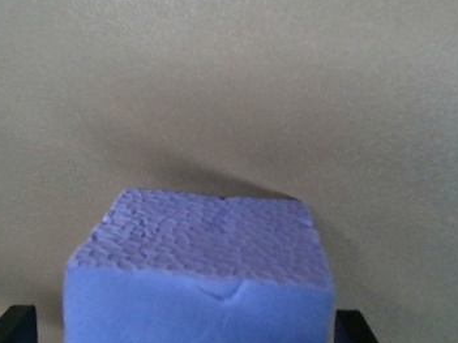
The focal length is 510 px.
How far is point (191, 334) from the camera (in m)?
0.112
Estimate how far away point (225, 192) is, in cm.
16.5
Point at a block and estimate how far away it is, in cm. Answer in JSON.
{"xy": [197, 296], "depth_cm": 11.0}
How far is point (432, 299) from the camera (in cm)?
17.1
